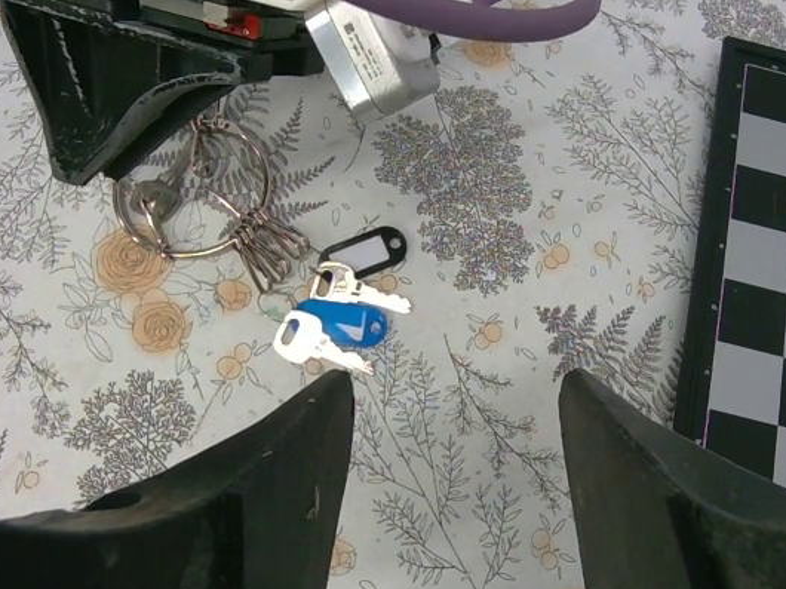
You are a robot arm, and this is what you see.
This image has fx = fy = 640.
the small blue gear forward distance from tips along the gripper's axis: Not in view.
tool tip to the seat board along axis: Not in this picture.
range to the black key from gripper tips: 20.7 cm.
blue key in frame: Yes.
